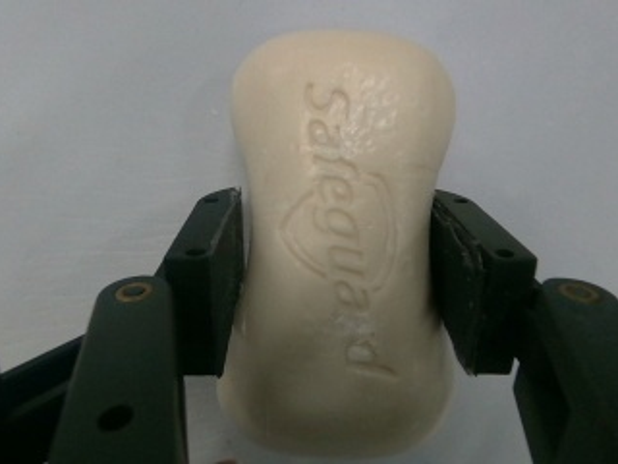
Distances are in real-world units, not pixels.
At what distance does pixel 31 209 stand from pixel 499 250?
0.113 meters

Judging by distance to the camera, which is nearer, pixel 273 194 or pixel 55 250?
pixel 273 194

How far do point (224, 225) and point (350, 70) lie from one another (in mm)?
41

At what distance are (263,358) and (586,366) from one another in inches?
2.19

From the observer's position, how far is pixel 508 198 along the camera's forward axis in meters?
0.118

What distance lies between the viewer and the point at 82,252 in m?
0.109

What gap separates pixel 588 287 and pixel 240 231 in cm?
6.9

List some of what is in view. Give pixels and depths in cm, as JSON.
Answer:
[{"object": "cream soap bar", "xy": [340, 240], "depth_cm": 8.5}]

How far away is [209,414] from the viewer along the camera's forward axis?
0.106m

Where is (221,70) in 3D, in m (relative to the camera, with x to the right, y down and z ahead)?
(-0.024, -0.044, 0.115)

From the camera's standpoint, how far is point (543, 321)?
68 millimetres

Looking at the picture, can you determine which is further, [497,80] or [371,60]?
[497,80]

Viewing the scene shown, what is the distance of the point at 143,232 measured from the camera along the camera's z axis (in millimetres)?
110

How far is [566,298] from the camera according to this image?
0.230ft

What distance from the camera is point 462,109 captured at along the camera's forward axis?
4.67 inches

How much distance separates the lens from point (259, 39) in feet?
0.382

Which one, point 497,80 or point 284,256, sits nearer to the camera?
point 284,256

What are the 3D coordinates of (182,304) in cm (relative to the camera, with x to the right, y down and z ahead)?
(-2.3, 1.3, 7.5)
